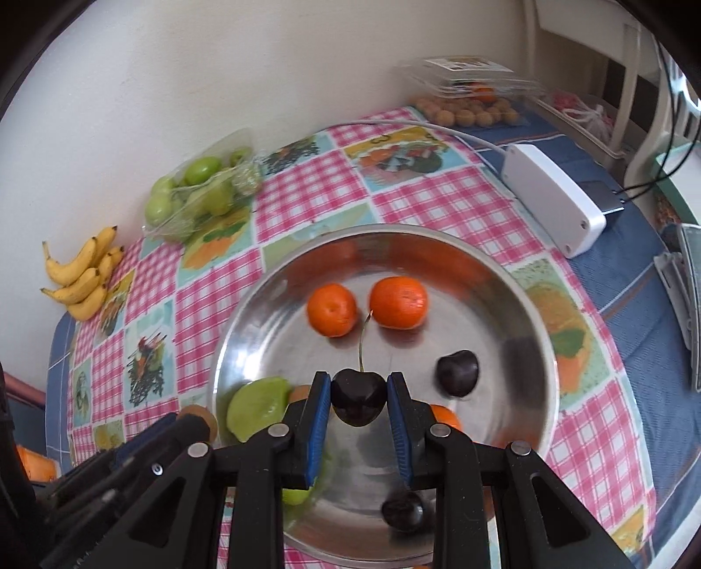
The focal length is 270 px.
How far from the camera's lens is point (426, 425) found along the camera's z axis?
86 millimetres

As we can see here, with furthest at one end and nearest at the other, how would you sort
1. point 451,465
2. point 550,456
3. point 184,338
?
point 184,338 > point 550,456 > point 451,465

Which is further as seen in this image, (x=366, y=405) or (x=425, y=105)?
(x=425, y=105)

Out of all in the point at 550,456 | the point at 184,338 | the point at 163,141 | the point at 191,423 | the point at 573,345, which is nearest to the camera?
the point at 191,423

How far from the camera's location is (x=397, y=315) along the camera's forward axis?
0.166 m

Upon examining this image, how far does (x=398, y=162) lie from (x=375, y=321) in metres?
0.190

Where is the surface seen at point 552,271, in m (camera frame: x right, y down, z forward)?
(0.165, -0.031, 0.180)

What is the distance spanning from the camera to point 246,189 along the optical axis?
0.286m

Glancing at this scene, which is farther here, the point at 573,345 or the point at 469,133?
the point at 469,133

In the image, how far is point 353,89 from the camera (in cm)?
30.5

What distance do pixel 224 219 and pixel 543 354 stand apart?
0.364 m

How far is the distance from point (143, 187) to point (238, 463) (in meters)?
0.480

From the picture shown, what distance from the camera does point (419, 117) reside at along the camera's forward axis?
308mm

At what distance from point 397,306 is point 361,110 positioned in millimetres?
348

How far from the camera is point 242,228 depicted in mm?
281

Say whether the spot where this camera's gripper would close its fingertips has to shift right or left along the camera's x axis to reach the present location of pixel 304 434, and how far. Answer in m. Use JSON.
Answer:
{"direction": "left", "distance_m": 0.018}

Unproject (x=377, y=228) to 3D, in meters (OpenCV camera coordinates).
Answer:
(0.017, -0.060, 0.196)

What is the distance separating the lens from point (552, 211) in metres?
0.178

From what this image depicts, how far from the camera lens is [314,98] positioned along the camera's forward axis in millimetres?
305

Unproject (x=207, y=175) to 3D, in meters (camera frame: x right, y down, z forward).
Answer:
(-0.194, -0.175, 0.284)

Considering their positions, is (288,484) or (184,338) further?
(184,338)

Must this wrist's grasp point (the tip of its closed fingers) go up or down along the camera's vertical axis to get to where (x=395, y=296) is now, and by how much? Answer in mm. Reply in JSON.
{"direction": "up", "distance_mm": 44}

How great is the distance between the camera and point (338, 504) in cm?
15.0

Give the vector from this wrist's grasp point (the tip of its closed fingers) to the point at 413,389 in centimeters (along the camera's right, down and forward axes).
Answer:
(3.8, 1.8, 4.6)

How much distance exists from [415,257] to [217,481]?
0.604 feet

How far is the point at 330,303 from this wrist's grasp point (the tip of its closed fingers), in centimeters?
6.8

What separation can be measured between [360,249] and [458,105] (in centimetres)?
29.3
